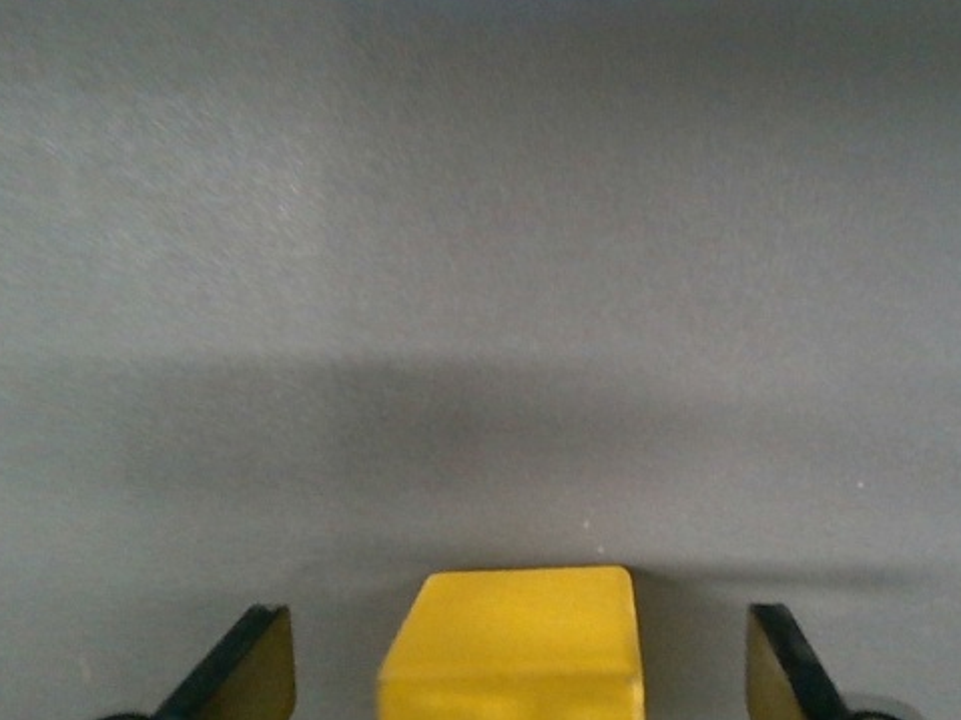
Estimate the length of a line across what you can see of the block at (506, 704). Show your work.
True size ≈ 4.7 cm
Edges: (377, 709), (644, 699)
Size in pixels = √((644 − 377)² + (709 − 699)²) = 267 px
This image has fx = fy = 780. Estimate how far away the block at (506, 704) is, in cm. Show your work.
Distance = focal length × true size / size in pixels = 780 × 4.7 / 267 = 13.7 cm
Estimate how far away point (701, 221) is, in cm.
17.9
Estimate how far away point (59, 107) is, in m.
0.181
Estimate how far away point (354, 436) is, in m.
0.186
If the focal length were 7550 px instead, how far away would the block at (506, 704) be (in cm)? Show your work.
Distance = focal length × true size / size in pixels = 7550 × 4.7 / 267 = 132.9 cm
